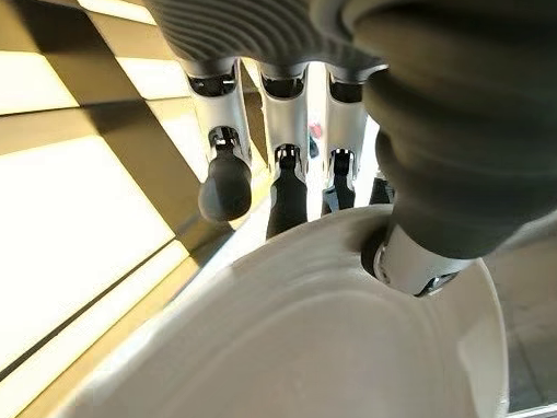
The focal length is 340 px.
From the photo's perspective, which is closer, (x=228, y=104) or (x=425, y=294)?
(x=425, y=294)

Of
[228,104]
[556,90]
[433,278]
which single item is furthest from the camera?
[228,104]

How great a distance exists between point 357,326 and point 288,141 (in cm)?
9.1

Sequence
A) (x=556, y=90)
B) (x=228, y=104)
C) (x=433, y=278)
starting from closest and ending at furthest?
(x=556, y=90)
(x=433, y=278)
(x=228, y=104)

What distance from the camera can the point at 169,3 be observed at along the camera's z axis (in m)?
0.081

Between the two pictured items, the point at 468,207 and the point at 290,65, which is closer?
the point at 468,207

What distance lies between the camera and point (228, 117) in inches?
5.56

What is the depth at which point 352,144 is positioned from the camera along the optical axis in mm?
155

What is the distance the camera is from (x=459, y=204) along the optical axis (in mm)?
63

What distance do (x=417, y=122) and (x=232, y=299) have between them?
0.243 feet

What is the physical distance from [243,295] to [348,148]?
0.085m

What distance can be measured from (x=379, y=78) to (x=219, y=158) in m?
0.092

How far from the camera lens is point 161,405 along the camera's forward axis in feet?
0.330

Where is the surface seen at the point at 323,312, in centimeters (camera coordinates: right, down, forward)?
(1.9, 4.4, 14.0)

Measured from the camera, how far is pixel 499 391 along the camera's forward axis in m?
0.164

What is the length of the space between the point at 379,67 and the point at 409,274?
67 millimetres

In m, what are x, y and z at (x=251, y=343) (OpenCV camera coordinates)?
(-0.010, 0.049, 0.123)

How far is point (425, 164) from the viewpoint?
0.062 metres

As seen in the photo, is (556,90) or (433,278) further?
(433,278)

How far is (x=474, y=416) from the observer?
163mm

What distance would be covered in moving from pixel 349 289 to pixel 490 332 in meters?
0.093

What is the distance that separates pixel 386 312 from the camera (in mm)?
157

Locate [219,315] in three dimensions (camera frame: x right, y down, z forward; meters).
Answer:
(-0.018, 0.033, 0.105)
